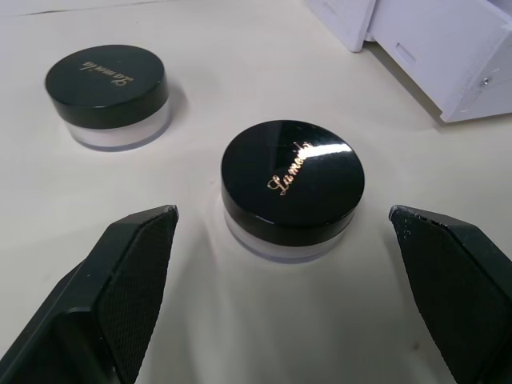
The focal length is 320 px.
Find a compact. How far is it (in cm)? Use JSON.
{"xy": [294, 176], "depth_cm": 10.6}
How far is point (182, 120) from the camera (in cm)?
16.9
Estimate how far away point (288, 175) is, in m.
0.106
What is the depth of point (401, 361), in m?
0.094
